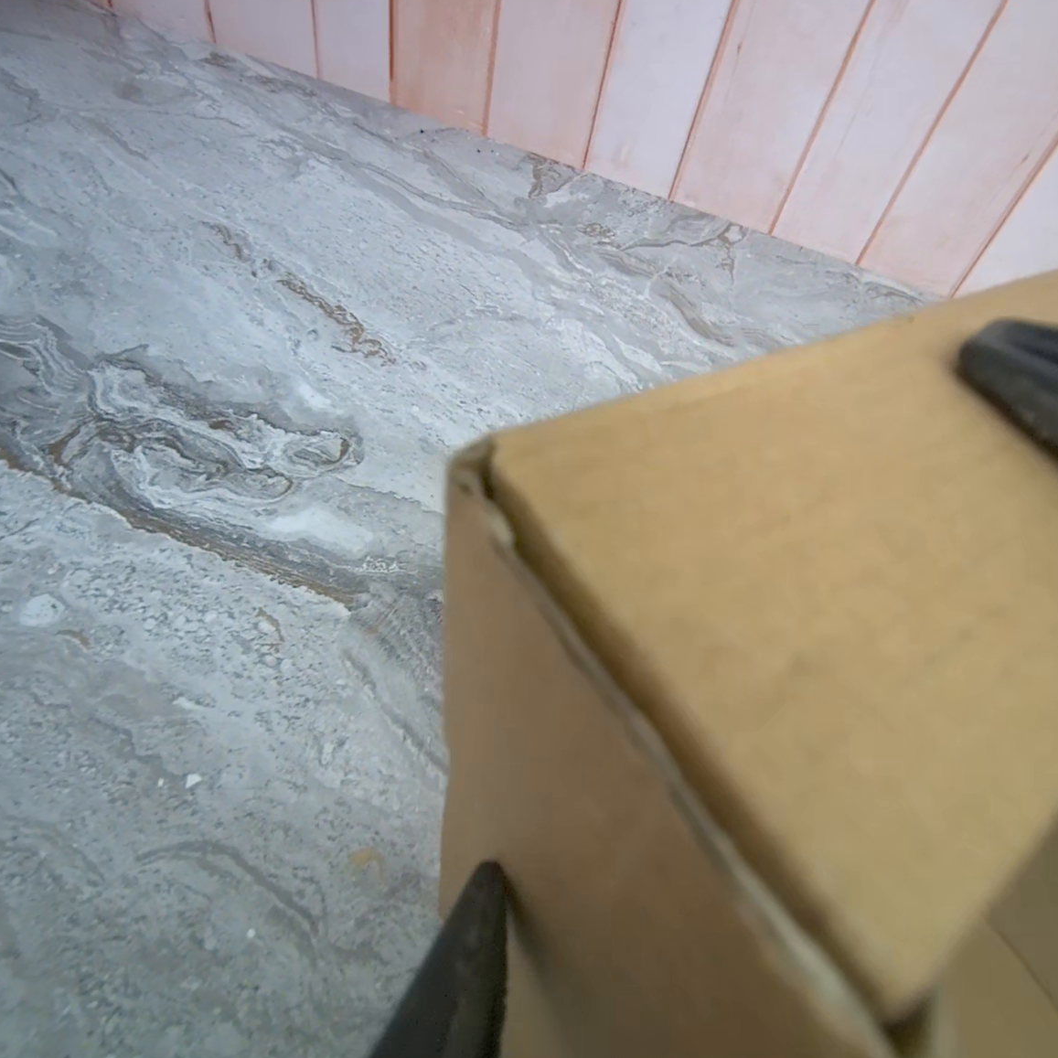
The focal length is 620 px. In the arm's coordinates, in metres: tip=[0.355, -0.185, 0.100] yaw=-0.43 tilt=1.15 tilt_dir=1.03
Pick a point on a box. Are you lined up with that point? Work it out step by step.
Box: pixel (815, 633)
Spot straight below the gripper: (505, 967)
Offset right in the picture ~ 0.010 m
Offset up in the picture ~ 0.012 m
Picture right, in the arm's axes = (cos(yaw), sin(yaw)) = (cos(-0.43), sin(-0.43)) = (0.909, -0.417)
Picture up, in the arm's axes = (-sin(yaw), cos(yaw)) = (0.417, 0.909)
Move = offset right * picture right + offset up * picture up = 0.010 * (0.909, -0.417) + 0.012 * (0.417, 0.909) = (0.014, 0.007) m
New position = tip + move = (0.355, -0.185) + (0.014, 0.007) = (0.369, -0.178) m
Distance to move = sqrt(0.014**2 + 0.007**2) = 0.016 m
Lined up (within 0.02 m)? 0.016 < 0.02, so yes
